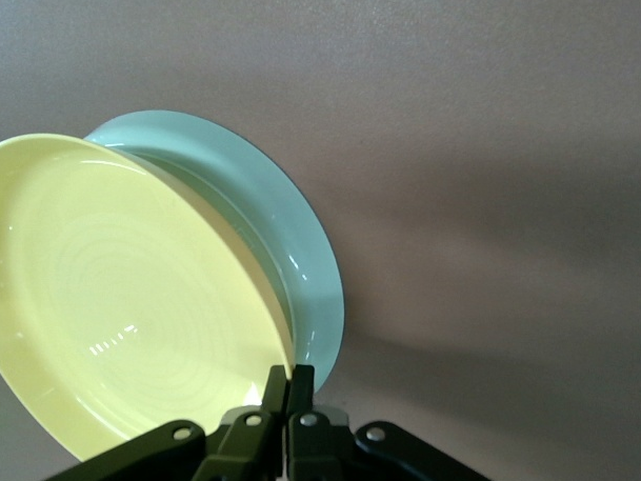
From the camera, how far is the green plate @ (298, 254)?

Roughly 18.1 cm from the viewpoint.

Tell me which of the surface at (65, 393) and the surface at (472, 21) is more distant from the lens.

The surface at (65, 393) is the more distant one.

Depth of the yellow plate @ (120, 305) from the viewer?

That's 18.7 cm.

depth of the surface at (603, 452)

Roughly 16.8 cm.

